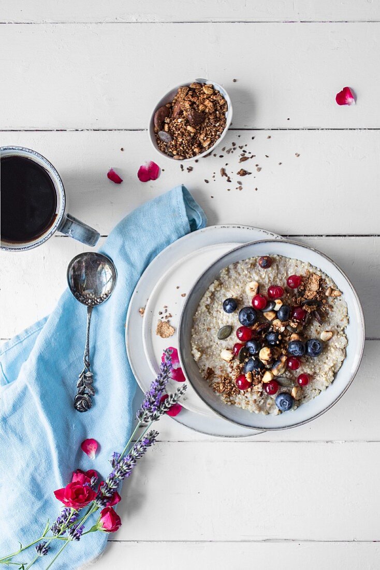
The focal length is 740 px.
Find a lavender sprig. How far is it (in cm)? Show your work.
Pixel: (155, 391)
Opposite edges: (143, 423), (171, 351)
Size in the image = √((171 - 143)² + (423 - 351)²) = 77 px
True size ≈ 6.8 cm
Depth = focal length × true size / size in the image = 740 × 6.8 / 77 = 65.4 cm
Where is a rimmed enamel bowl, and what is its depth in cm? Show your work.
Pixel: (340, 375)
Opposite edges: (248, 426), (303, 245)
Size in the image = √((303 - 248)² + (426 - 245)²) = 189 px
True size ≈ 16.3 cm
Depth = focal length × true size / size in the image = 740 × 16.3 / 189 = 63.8 cm
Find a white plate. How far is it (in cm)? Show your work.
Pixel: (171, 296)
Opposite edges: (175, 417), (192, 233)
Size in the image = √((192 - 175)² + (417 - 233)²) = 185 px
True size ≈ 16.7 cm
Depth = focal length × true size / size in the image = 740 × 16.7 / 185 = 66.8 cm
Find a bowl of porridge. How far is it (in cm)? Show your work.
Pixel: (271, 334)
Opposite edges: (224, 417), (318, 252)
Size in the image = √((318 - 224)² + (417 - 252)²) = 190 px
True size ≈ 16.4 cm
Depth = focal length × true size / size in the image = 740 × 16.4 / 190 = 63.9 cm
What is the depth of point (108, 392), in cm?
68.9
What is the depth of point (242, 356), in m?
0.632
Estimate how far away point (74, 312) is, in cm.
68.5
